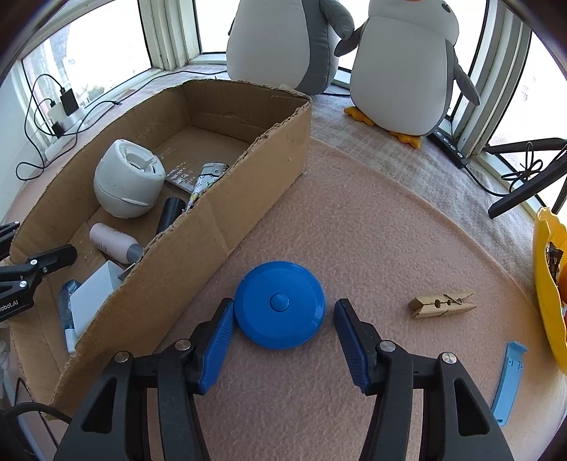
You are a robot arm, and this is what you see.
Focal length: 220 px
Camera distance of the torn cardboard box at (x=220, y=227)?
0.106 m from the camera.
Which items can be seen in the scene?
Cardboard box, blue disc, clothespin, plush toys, yellow container, cables
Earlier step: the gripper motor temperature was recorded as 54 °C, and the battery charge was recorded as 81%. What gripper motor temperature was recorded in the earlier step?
The recorded gripper motor temperature was 54 °C.
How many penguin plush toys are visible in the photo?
Two penguin plush toys
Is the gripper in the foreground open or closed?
The gripper is open.
